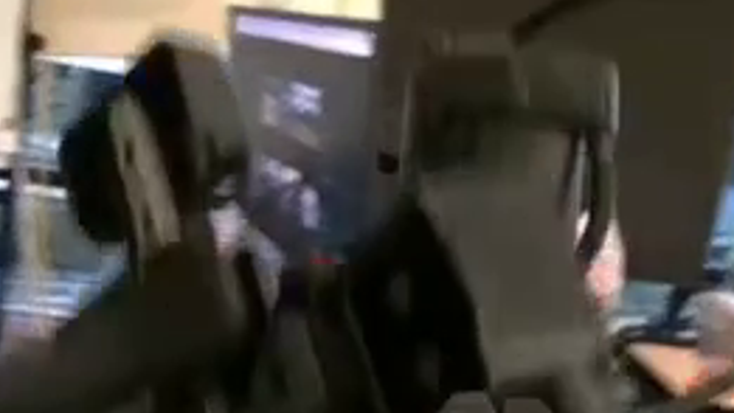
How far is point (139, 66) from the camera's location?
0.743 feet

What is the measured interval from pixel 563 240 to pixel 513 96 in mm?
79

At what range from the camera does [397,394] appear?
19.1cm

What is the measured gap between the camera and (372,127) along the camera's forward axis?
1.027 metres

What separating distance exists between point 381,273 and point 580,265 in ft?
0.140

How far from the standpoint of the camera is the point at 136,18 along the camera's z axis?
3.316m

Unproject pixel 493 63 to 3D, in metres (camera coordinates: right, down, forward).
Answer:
(0.036, -0.039, 0.256)

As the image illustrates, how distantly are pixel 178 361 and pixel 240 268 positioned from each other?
0.085ft

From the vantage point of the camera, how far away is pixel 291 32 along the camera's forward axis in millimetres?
1219

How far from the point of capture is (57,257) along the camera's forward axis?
3288 mm

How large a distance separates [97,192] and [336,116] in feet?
2.872

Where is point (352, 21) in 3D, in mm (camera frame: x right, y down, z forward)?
(-14, -210, 1062)

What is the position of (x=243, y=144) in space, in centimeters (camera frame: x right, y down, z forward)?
(-2.9, -1.4, 22.2)

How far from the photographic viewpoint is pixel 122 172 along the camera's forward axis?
22.6cm

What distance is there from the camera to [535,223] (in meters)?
0.180

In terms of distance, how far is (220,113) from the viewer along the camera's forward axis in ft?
0.721
